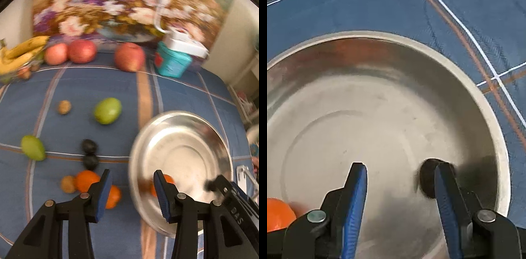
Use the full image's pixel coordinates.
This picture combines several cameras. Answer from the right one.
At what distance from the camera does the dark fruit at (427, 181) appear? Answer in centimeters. Somewhere near 17.5 cm.
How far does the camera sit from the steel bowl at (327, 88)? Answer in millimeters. 208 mm, roughly.
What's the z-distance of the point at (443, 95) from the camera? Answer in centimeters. Depth: 18.2 cm.
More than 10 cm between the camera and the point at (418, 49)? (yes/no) yes
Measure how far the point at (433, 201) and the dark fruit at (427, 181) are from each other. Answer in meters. Best guess: 0.016 m.
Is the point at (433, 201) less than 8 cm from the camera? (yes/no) no
